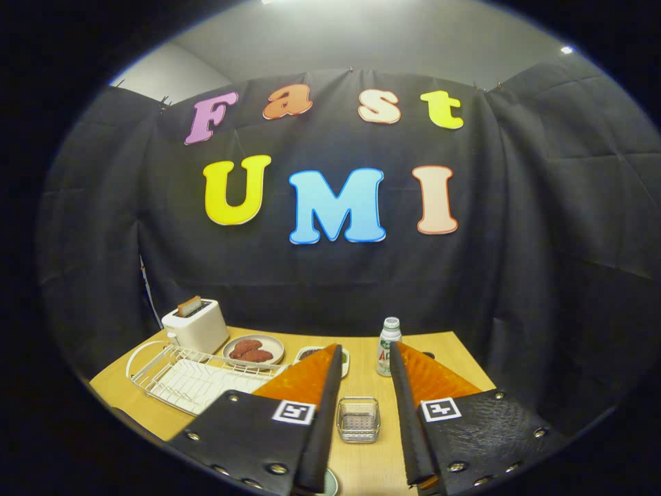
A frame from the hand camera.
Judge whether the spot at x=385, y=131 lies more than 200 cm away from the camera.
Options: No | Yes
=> No
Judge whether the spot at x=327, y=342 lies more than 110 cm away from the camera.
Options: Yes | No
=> No
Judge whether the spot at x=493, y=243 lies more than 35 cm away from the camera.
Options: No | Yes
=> Yes
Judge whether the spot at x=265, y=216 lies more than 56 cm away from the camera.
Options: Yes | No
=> Yes
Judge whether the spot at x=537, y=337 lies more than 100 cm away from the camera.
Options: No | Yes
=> No
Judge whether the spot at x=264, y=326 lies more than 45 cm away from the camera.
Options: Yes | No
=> Yes
